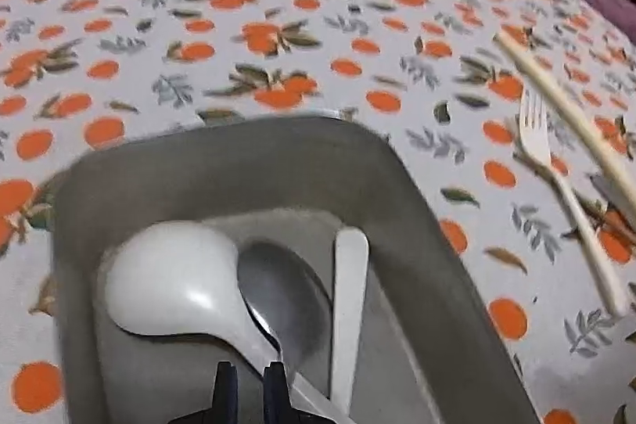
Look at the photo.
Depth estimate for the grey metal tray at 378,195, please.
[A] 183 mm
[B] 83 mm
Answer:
A
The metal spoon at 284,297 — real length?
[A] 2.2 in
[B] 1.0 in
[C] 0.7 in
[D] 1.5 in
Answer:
A
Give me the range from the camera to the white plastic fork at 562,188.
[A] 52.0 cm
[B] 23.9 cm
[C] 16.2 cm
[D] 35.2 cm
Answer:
B
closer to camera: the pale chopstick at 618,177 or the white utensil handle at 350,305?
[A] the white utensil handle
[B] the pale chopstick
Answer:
A
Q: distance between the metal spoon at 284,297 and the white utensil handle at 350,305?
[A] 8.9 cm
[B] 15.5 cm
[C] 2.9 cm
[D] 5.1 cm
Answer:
C
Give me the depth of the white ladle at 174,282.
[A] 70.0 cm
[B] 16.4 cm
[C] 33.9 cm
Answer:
B
